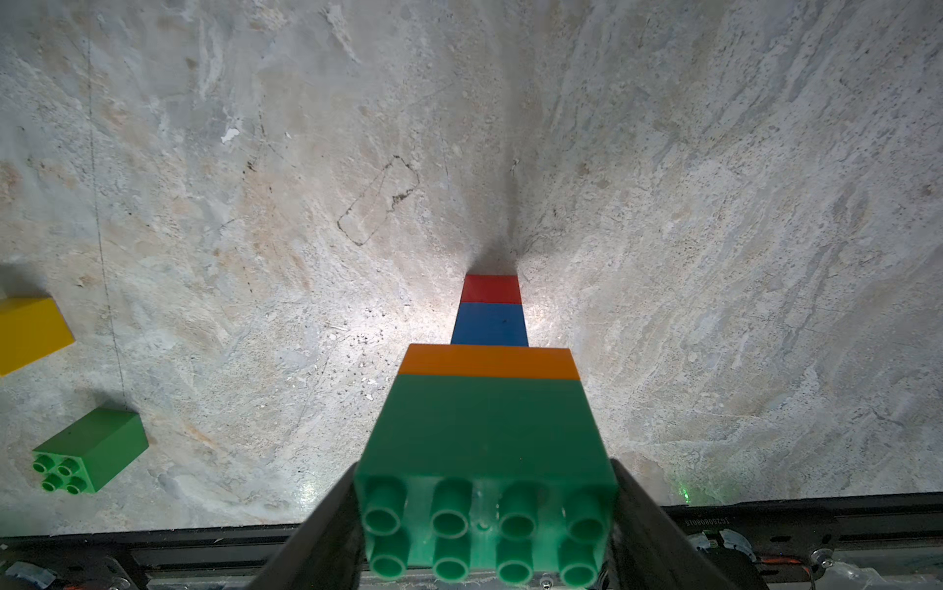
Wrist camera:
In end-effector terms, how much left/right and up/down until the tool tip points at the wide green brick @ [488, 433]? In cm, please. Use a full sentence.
Relative to where the gripper currently aims, the wide green brick @ [488, 433] lies 0.2 cm right and 1.7 cm up.

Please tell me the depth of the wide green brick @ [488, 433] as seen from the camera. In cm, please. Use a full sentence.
In camera coordinates, the wide green brick @ [488, 433] has a depth of 8.9 cm.

